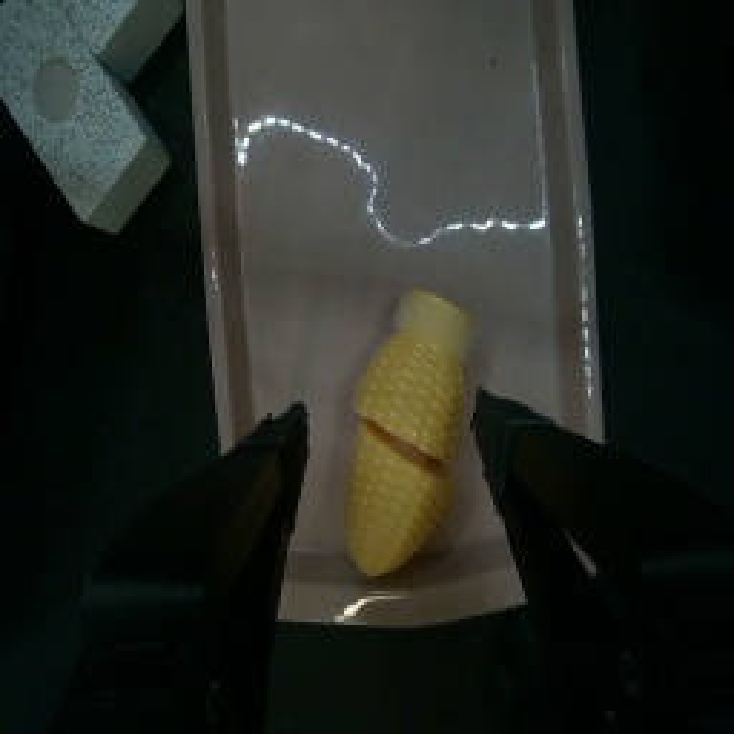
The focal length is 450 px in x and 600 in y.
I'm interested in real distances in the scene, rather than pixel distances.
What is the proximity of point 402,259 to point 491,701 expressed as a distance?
133mm

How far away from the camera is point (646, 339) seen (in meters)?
0.17

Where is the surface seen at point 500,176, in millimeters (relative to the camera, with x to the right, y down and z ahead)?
(50, -54, 173)

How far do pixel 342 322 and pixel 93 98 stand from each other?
10.8cm

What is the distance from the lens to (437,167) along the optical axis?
175mm

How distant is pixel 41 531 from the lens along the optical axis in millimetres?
191

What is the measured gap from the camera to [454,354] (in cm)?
15.3

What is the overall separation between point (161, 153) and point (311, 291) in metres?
0.07

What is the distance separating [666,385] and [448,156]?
0.11 metres

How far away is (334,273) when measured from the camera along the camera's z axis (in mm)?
179

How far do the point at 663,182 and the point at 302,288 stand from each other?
143 millimetres

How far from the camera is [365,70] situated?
177mm

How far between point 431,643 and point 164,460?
0.12 m

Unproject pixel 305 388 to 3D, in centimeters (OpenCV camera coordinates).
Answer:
(-2.5, 0.7, 17.9)

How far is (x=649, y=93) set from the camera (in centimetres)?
17.1

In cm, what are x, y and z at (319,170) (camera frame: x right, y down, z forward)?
(-2.0, -5.8, 17.9)

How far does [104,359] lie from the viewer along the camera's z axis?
0.619ft

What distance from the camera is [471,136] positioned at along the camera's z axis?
0.17 m
